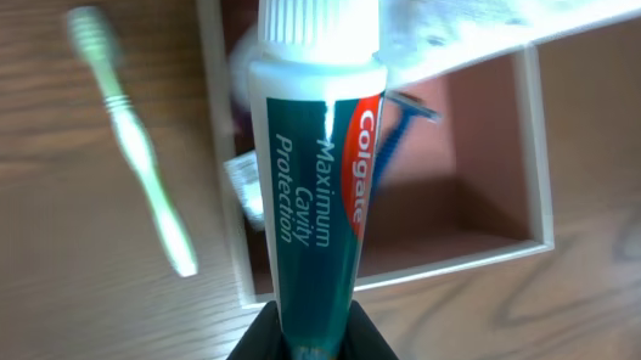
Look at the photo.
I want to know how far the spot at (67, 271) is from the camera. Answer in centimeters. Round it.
26
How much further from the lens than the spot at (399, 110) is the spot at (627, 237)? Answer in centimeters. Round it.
7
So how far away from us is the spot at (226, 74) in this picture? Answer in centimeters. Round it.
20
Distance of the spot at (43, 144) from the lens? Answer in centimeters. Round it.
25
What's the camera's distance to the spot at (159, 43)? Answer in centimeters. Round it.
27
